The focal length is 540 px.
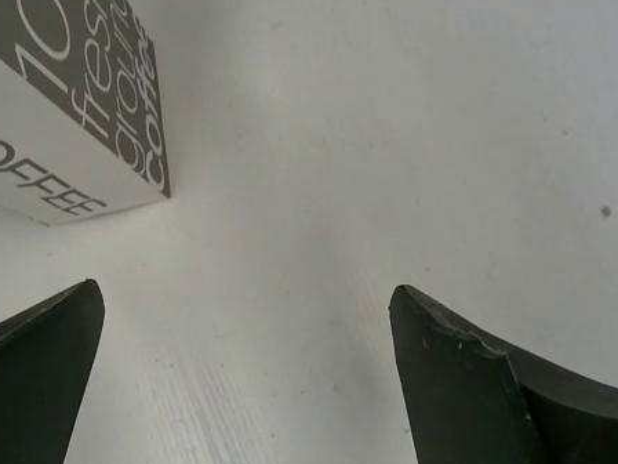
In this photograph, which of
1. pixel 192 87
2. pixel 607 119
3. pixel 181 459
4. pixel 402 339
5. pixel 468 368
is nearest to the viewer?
pixel 468 368

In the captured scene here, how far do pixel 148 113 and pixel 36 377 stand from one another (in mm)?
270

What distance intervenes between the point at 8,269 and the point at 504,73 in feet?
1.204

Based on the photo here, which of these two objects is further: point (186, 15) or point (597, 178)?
point (186, 15)

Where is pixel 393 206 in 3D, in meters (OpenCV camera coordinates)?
(0.054, -0.016, 0.354)

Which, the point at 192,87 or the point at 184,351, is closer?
the point at 184,351

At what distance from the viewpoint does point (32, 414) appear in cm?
10.3

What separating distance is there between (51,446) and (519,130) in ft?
1.083

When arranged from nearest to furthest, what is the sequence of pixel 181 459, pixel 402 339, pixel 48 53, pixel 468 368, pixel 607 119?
pixel 468 368
pixel 402 339
pixel 48 53
pixel 181 459
pixel 607 119

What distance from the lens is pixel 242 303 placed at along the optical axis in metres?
0.348

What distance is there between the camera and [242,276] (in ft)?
1.156

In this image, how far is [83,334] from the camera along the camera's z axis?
0.133 meters

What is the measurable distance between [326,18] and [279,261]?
0.179 metres

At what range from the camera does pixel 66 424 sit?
0.123m

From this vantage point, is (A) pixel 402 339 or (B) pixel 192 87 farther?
(B) pixel 192 87

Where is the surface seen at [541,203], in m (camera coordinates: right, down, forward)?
(0.143, -0.017, 0.346)

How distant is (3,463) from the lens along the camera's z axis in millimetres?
92

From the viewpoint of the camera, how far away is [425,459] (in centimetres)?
12.2

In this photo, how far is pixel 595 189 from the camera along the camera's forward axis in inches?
13.57

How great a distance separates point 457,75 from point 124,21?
0.725ft

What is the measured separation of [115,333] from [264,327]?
10.1 cm

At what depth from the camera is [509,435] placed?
8.2cm

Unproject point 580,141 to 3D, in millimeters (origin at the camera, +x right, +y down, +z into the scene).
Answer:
(170, -57, 353)
